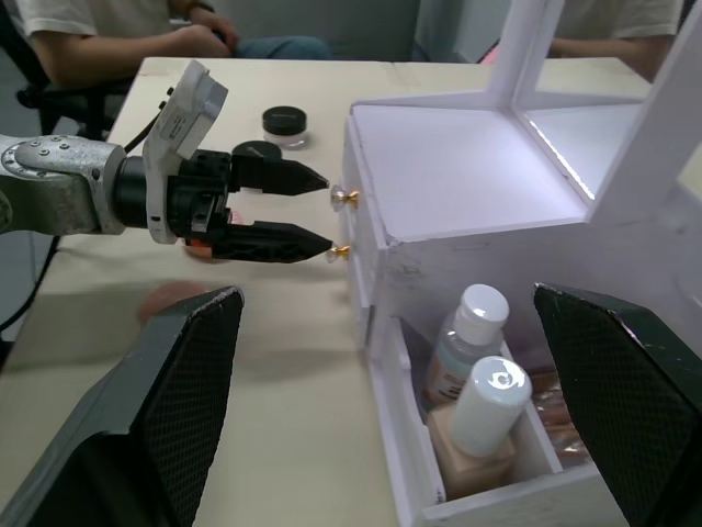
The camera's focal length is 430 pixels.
Q: The white cap at pixel 496,394: how wide?
A) 3.0 in B) 5.4 in C) 0.9 in D) 1.7 in
A: C) 0.9 in
Q: Who's farther from the camera here, the gold knob at pixel 342,194 or the white cap at pixel 496,394?
A) the white cap B) the gold knob
A: B) the gold knob
Q: How far is the white cap at pixel 496,394 away from the gold knob at pixel 342,194?
A) 2.7 in B) 13.0 in C) 7.7 in D) 4.6 in
A: C) 7.7 in
